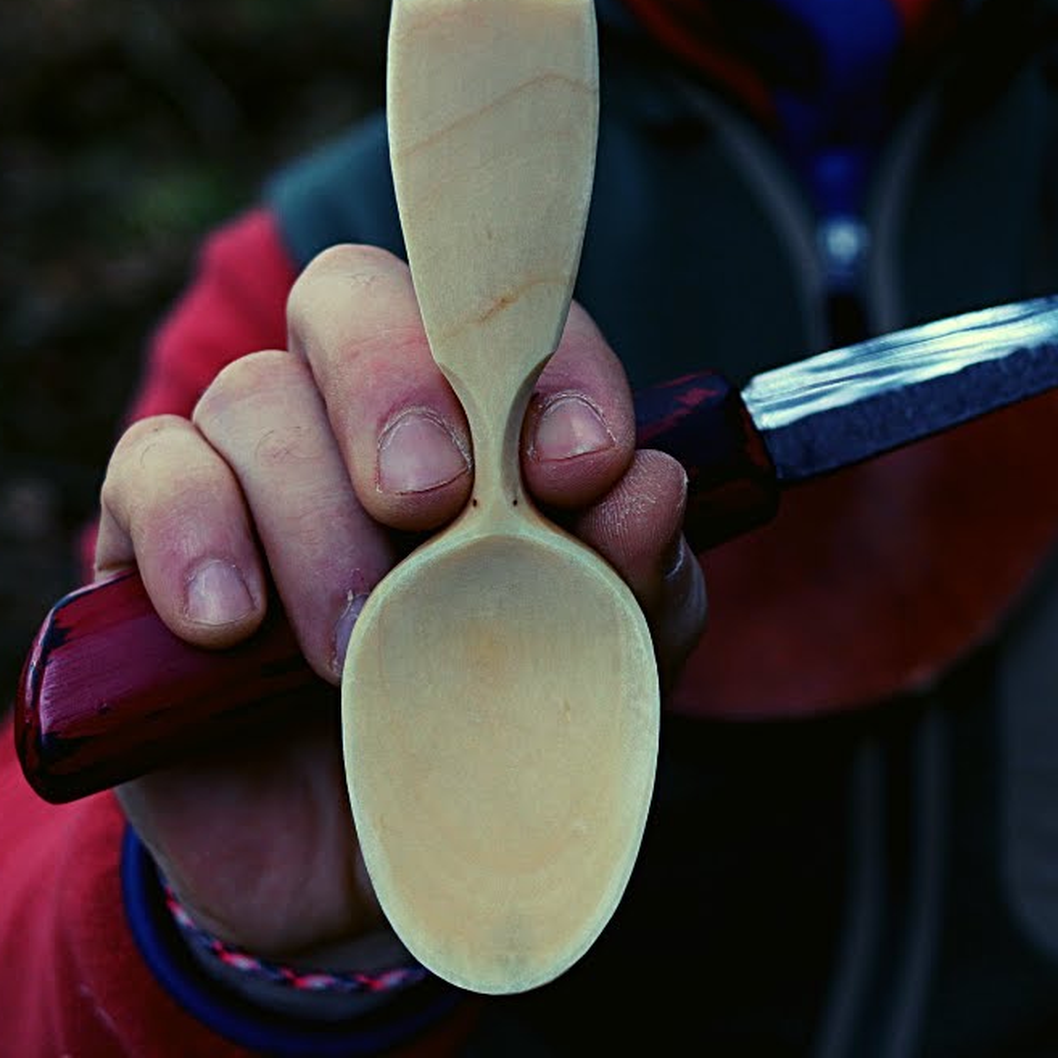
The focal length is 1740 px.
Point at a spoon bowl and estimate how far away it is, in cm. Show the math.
Location: (500, 754)
Edge pixels: (495, 992), (508, 530)
Size in the image = sqrt((508 - 495)**2 + (992 - 530)**2) = 462 px
Actual size ~ 7.0 cm
Distance = focal length * actual size / size in the image = 1740 * 7.0 / 462 = 26.4 cm
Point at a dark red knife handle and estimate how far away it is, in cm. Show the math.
Location: (255, 683)
Edge pixels: (20, 739), (762, 442)
Size in the image = sqrt((762 - 20)**2 + (739 - 442)**2) = 799 px
Actual size ~ 12.4 cm
Distance = focal length * actual size / size in the image = 1740 * 12.4 / 799 = 27.0 cm
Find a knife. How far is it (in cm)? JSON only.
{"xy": [696, 419], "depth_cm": 28.9}
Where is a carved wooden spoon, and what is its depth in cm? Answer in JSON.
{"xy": [500, 586], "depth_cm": 26.3}
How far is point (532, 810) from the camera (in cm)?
26.7
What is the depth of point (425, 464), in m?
0.252
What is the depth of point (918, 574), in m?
0.409
